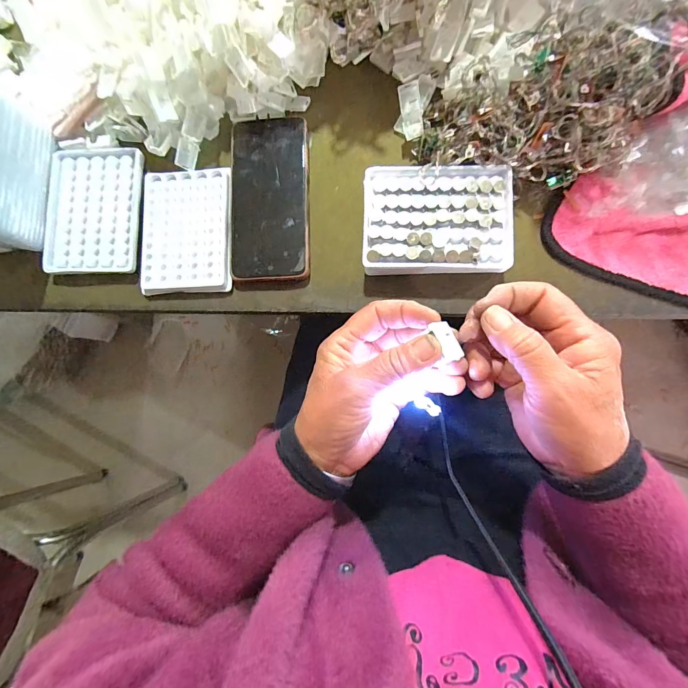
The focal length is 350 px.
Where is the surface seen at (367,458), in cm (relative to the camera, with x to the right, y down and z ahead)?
(1.7, 8.4, 26.1)

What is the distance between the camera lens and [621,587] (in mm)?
235

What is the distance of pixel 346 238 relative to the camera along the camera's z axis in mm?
349

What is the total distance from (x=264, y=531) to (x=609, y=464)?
222 millimetres

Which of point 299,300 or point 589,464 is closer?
point 589,464

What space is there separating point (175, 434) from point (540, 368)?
1.132 m

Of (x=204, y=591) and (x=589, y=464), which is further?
(x=204, y=591)

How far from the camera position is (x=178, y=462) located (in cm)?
107.7

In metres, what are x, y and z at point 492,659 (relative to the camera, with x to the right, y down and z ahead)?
(0.083, 0.177, 0.198)

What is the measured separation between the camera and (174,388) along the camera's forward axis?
112.0 cm

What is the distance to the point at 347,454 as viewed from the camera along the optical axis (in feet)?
0.811

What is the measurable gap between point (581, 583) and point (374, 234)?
12.60 inches

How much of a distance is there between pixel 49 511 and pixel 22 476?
0.146 metres

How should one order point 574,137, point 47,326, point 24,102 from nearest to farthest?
point 574,137
point 24,102
point 47,326

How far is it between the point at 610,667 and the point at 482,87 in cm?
38.6

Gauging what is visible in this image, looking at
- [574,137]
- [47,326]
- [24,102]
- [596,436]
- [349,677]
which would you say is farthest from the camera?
[47,326]

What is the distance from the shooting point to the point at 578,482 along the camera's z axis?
219 mm

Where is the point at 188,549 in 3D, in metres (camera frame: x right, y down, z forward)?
(-0.110, 0.146, 0.251)

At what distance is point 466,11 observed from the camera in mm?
313

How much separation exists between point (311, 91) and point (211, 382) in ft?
2.999

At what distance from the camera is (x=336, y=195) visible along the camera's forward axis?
1.158 feet

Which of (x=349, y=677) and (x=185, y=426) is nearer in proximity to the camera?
(x=349, y=677)

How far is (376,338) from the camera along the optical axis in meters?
0.266
